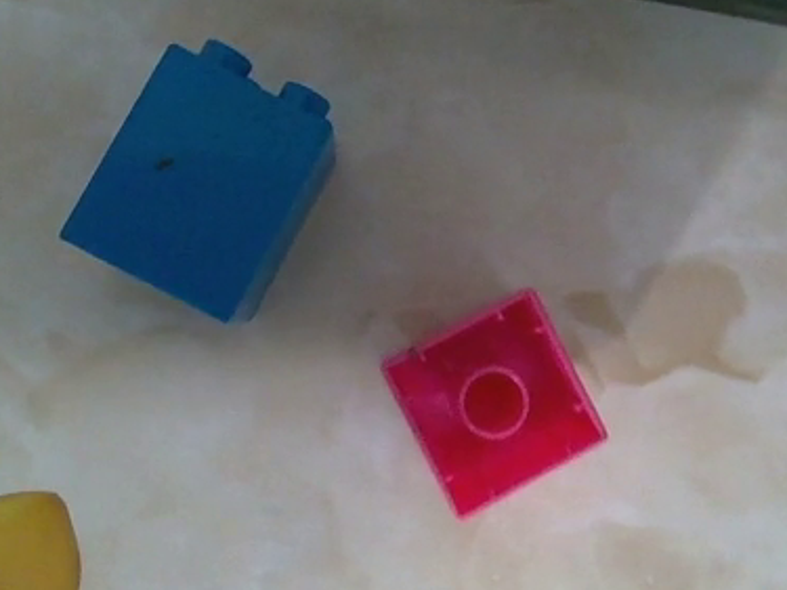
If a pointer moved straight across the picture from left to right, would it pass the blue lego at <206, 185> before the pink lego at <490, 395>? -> yes
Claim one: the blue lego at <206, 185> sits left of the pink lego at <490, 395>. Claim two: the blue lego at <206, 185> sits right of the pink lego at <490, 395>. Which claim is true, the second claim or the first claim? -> the first claim
